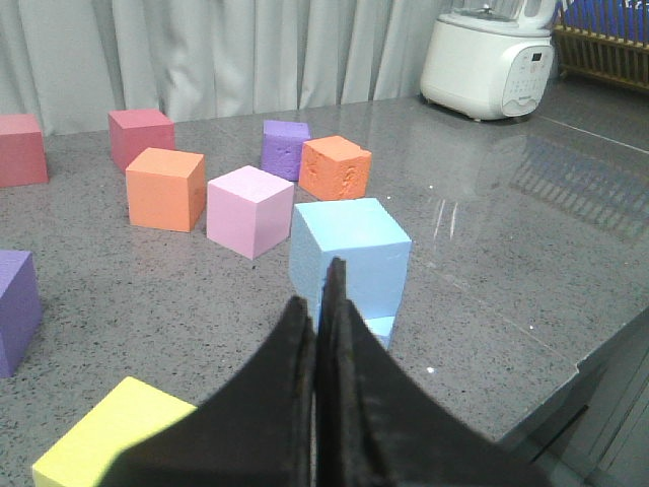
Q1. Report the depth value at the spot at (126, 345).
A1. Roughly 36.4 cm from the viewpoint.

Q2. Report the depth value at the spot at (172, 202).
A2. Roughly 48.6 cm from the viewpoint.

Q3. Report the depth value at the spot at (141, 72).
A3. Roughly 71.1 cm from the viewpoint.

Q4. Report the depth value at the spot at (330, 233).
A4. Roughly 30.8 cm from the viewpoint.

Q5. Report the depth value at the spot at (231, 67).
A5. Roughly 80.2 cm from the viewpoint.

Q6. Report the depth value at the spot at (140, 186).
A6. Roughly 48.0 cm from the viewpoint.

